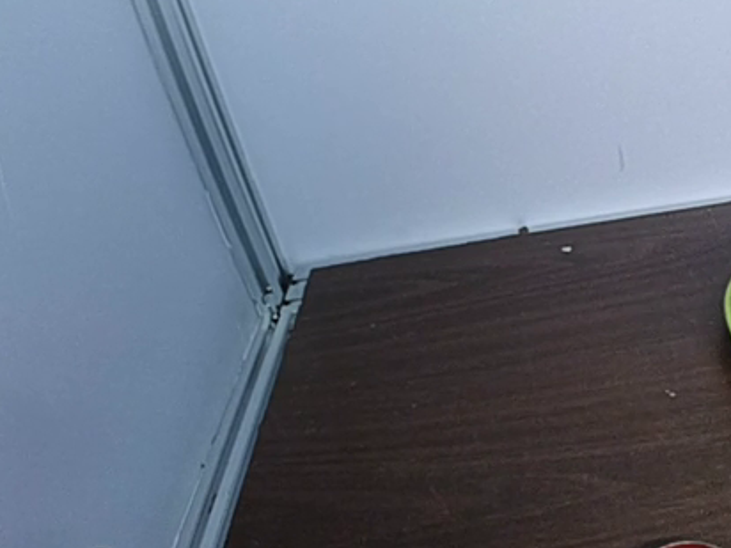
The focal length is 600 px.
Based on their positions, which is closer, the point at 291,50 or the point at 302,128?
the point at 291,50

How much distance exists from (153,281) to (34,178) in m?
0.111

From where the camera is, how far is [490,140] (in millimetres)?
448

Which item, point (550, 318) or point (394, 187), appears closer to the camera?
point (550, 318)

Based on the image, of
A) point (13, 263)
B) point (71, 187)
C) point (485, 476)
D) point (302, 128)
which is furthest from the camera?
point (302, 128)

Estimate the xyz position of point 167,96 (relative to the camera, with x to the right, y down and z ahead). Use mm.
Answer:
(-149, -134, 421)

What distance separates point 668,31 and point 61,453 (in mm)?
476

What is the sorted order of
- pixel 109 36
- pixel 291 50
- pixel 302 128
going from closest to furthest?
pixel 109 36 → pixel 291 50 → pixel 302 128

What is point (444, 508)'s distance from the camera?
0.866ft

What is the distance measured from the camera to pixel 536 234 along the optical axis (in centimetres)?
44.7

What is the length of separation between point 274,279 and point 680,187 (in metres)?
0.351

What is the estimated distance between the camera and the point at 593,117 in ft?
1.402

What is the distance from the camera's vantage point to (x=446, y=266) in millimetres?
442

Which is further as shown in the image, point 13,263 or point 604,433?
point 604,433

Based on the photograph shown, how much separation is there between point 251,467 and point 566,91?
34.4 centimetres

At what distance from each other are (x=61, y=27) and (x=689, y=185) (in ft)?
1.563

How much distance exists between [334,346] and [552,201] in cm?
21.6

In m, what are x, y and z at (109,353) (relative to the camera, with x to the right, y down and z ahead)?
(-0.138, 0.043, 0.300)

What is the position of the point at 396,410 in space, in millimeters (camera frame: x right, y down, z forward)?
(17, 77, 329)

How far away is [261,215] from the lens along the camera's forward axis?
1.629 feet

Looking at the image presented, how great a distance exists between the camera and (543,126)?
1.432 feet

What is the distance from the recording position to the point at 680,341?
30.9cm

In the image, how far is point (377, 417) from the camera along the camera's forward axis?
0.328m
